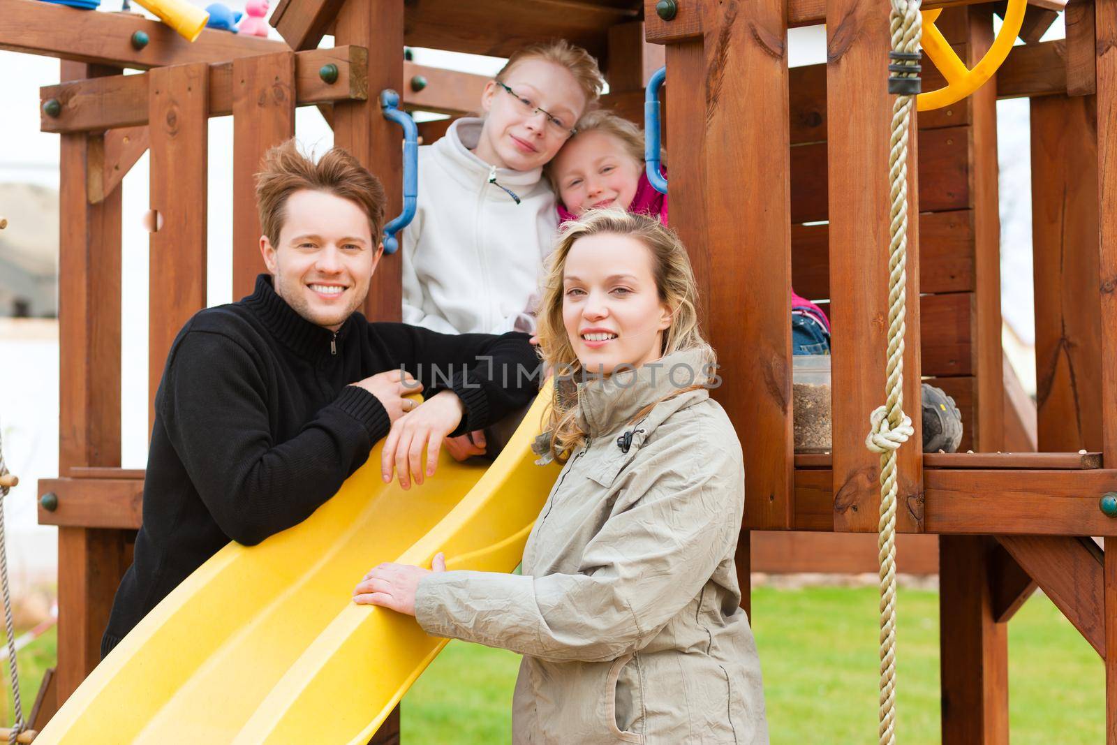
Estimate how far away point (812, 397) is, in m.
2.492
